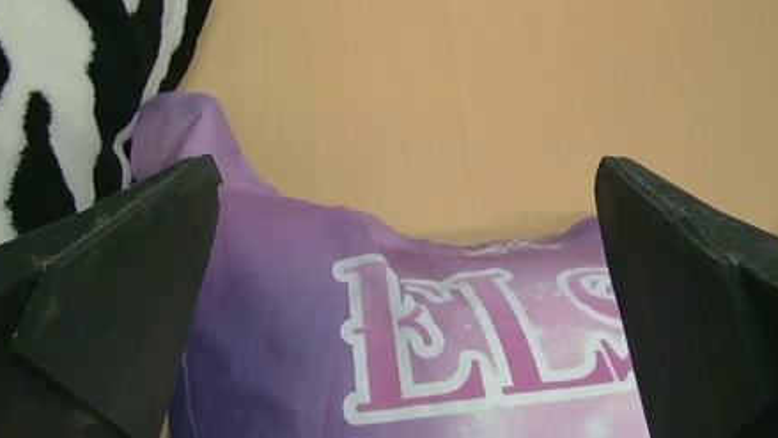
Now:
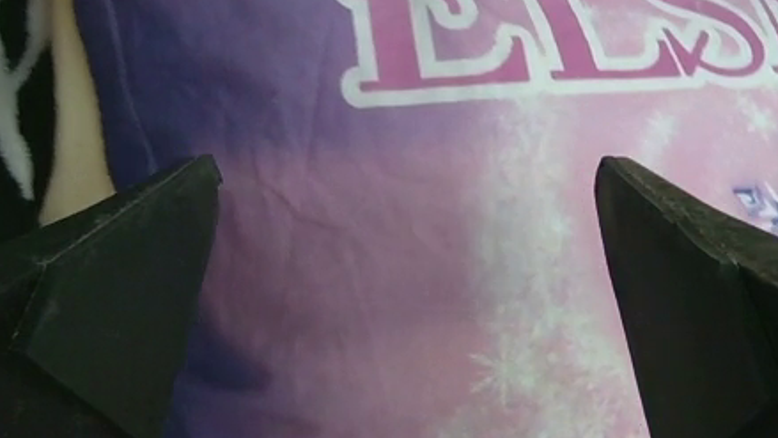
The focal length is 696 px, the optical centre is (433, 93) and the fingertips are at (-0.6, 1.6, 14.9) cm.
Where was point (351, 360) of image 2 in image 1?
out of view
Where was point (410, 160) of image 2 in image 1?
out of view
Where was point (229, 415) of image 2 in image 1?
out of view
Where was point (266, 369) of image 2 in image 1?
out of view
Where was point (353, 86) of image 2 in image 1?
[352, 407]
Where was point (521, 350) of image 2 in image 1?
out of view
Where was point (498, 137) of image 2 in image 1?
out of view
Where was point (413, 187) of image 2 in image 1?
out of view
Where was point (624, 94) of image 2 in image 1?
[565, 402]
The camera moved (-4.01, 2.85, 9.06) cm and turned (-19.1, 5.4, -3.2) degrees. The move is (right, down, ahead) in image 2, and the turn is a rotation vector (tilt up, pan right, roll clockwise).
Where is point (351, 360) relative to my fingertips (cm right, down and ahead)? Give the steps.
Match in image 1: out of view, so can't triangulate
Estimated depth ≈ 19.5 cm
Right of the camera = (x − centre x) × depth / focal length = (351 − 433) × 19.5 / 696 = -2.3 cm
Down from the camera = (y − centre y) × depth / focal length = (360 − 93) × 19.5 / 696 = 7.5 cm
Offset = (right, down, depth) − fingertips = (-2.3, 7.5, 19.5) − (-0.6, 1.6, 14.9) = (-1.7, 5.9, 4.6) cm
Would the fingertips close on that exact spot? no
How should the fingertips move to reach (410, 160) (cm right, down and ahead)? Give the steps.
Match in image 1: out of view, so can't triangulate
Estimated depth ≈ 20.0 cm
Right of the camera = (x − centre x) × depth / focal length = (410 − 433) × 20.0 / 696 = -0.7 cm
Down from the camera = (y − centre y) × depth / focal length = (160 − 93) × 20.0 / 696 = 1.9 cm
Offset = (right, down, depth) − fingertips = (-0.7, 1.9, 20.0) − (-0.6, 1.6, 14.9) = (-0.1, 0.3, 5.1) cm
Would the fingertips close on that exact spot? no
